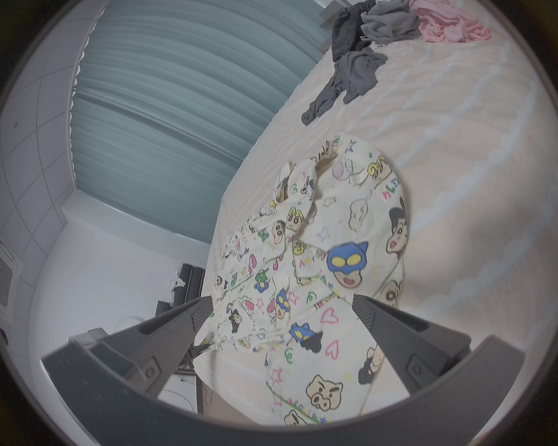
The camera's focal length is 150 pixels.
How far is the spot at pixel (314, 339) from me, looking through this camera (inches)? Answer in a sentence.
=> The spot at pixel (314, 339) has a depth from the camera of 6.2 inches.
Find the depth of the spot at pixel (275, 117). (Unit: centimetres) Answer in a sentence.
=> Looking through the camera, the spot at pixel (275, 117) is about 92.4 centimetres away.
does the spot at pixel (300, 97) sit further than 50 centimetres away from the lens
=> yes
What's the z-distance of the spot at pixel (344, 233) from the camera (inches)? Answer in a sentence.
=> The estimated depth of the spot at pixel (344, 233) from the camera is 7.3 inches.
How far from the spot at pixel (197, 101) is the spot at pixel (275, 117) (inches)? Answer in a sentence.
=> distance from the spot at pixel (275, 117) to the spot at pixel (197, 101) is roughly 30.6 inches
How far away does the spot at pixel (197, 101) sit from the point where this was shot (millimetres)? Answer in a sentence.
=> The spot at pixel (197, 101) lies at roughly 1002 millimetres from the camera.
